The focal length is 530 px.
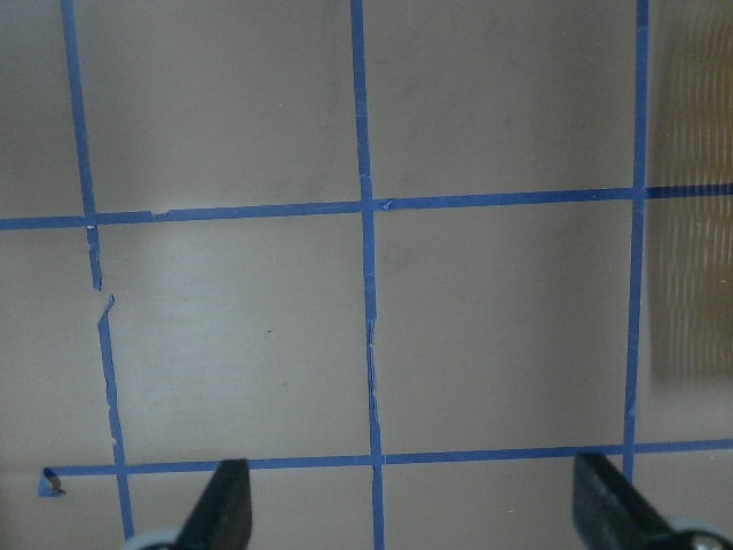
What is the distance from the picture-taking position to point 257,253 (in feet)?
1.545

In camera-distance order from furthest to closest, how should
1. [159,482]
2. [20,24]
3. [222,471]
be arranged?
[159,482] → [20,24] → [222,471]

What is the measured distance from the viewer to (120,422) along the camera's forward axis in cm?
49.7

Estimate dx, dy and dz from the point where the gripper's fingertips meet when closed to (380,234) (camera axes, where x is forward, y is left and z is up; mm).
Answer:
(308, 4, 93)

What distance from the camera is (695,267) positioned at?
0.471m

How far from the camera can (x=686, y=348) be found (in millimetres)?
483

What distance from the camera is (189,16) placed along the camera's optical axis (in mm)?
439

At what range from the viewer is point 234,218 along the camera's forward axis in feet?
1.529

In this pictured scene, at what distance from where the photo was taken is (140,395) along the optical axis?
492 millimetres

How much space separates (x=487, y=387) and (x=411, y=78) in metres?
0.284

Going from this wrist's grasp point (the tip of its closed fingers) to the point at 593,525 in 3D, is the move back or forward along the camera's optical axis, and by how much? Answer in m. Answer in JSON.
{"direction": "back", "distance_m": 0.028}

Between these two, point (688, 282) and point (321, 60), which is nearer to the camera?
point (321, 60)

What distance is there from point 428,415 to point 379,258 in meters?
0.155

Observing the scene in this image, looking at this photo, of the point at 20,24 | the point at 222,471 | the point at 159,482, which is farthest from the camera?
the point at 159,482

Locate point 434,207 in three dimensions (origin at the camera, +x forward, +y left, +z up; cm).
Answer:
(46.4, -5.4, 5.6)

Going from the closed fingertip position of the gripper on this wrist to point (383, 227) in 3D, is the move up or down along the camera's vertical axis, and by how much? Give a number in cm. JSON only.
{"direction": "up", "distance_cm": 9.9}

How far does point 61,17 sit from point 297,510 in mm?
486

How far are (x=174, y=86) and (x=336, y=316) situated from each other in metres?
0.241

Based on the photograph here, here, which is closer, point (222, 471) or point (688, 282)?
point (222, 471)

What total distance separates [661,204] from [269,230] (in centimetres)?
34.4

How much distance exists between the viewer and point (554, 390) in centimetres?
49.0

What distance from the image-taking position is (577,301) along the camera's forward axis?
1.565ft

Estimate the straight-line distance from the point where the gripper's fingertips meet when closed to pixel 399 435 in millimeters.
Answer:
352

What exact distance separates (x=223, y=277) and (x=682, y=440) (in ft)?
1.485

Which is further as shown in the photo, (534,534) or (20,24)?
(534,534)

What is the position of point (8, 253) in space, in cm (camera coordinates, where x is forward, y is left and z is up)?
(47.0, 32.5, 1.6)

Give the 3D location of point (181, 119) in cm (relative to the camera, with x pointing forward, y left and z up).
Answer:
(45.2, 16.4, 13.0)
